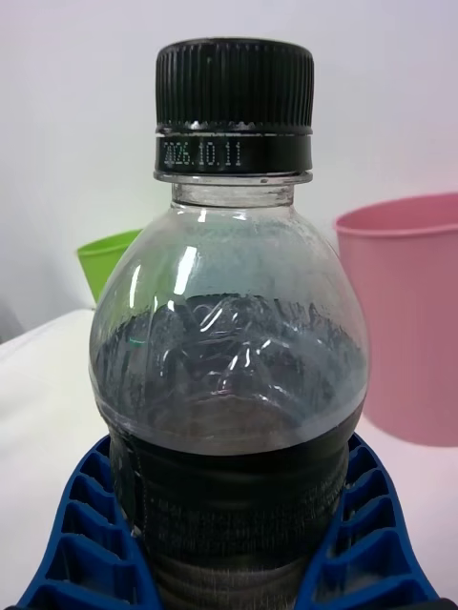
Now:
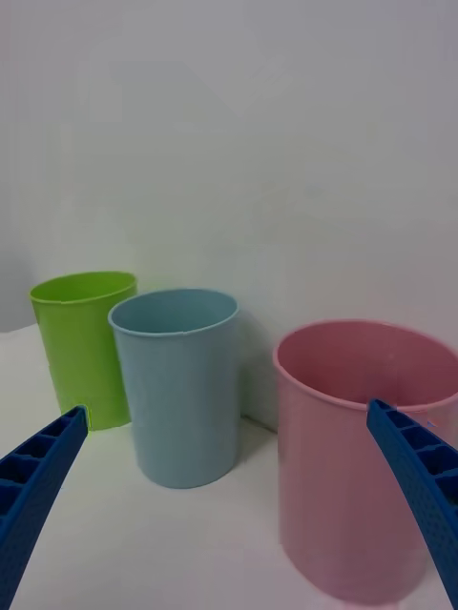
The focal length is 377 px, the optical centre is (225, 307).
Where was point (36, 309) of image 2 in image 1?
[85, 266]
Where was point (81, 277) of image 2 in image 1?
[116, 240]
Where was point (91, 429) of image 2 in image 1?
hidden
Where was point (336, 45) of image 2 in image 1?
out of view
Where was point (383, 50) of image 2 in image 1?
out of view
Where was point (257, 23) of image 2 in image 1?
out of view
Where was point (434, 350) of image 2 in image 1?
out of view
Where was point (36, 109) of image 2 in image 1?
[40, 94]
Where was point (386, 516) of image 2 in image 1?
out of view
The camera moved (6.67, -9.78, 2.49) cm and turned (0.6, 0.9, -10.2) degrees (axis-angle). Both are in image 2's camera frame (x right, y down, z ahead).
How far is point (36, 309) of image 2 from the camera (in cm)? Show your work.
In image 1: (85, 266)
Lens distortion: small
Corrected for the turn = (85, 266) rotated by (-0.6, -0.9, 10.2) degrees = (88, 245)
Disparity in y = 245 - 309 = -64 px
Pixels from centre = 245 - 307 = -62 px
Depth = (focal length · move down - pixels from centre · move ahead) / disparity = (377 · (-9.78) - (-62) · 2.49) / (-64) = (-3687.06 - (-154.38)) / (-64) = -3532.68 / (-64) = 55.2 cm
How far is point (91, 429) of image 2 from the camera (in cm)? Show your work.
In image 1: hidden, so can't triangulate
Estimated depth ≈ 59.8 cm
